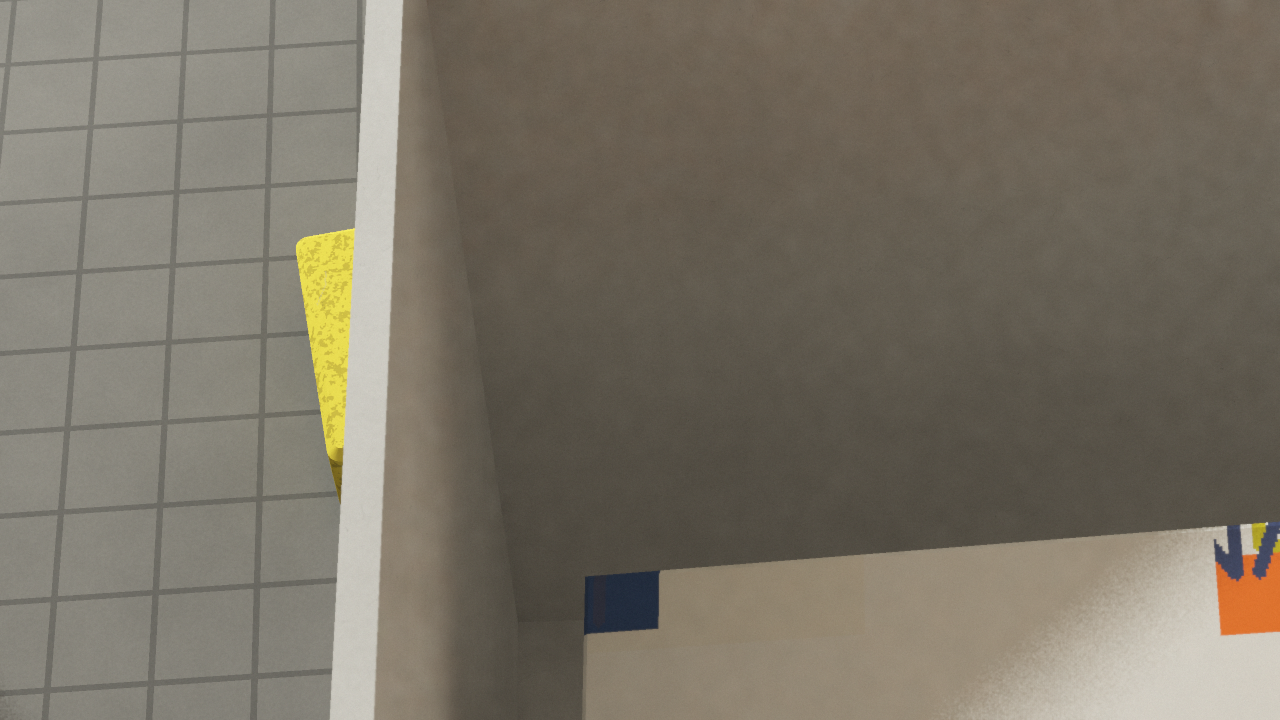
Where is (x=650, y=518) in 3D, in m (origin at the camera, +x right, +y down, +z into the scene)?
(0.002, 0.031, 0.505)

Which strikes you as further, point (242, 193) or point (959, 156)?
point (242, 193)

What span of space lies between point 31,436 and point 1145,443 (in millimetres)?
244

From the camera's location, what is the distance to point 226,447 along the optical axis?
0.569 metres

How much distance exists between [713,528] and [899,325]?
0.075m

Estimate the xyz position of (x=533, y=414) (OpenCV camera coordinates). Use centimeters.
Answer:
(-1.9, 1.0, 47.3)

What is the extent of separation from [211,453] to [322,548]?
0.036 metres

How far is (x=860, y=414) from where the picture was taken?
18.72 inches

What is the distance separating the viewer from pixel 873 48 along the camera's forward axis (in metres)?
0.391

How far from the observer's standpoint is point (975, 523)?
509mm

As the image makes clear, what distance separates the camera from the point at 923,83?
0.398m

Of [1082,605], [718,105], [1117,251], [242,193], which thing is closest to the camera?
[1082,605]

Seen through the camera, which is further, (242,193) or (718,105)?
(242,193)

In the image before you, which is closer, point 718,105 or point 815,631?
point 815,631

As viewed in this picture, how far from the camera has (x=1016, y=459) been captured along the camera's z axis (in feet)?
1.607

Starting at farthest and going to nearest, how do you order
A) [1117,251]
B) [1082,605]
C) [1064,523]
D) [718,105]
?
[1064,523]
[1117,251]
[718,105]
[1082,605]

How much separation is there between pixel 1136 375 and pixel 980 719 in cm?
13.0

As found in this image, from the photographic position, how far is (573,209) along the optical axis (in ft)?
1.387

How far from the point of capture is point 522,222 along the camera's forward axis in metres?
0.425

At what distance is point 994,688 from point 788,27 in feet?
0.339

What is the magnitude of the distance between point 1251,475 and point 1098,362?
0.053m

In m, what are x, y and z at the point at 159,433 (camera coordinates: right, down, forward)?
(-0.106, 0.016, 0.571)

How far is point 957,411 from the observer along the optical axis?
0.475m
